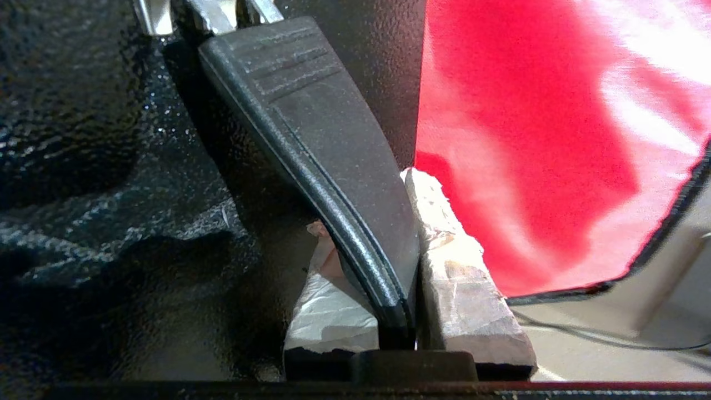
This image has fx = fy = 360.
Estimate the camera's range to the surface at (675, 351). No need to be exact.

35 cm

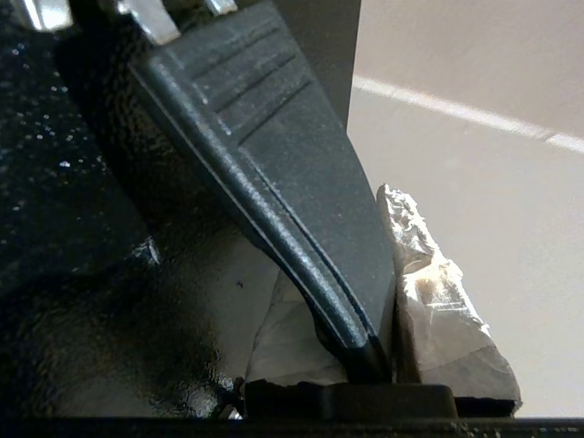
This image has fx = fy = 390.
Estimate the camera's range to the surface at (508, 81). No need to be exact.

32 cm

